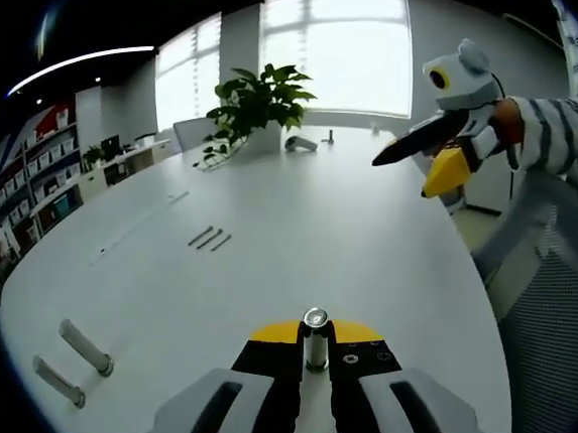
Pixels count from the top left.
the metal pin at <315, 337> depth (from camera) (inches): 4.2
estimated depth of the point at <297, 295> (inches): 7.9
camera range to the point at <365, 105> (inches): 79.4
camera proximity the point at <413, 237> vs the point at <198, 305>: point at <198, 305>
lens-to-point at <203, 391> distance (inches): 1.8
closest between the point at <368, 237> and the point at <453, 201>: point at <368, 237>
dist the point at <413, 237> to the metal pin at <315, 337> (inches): 9.2
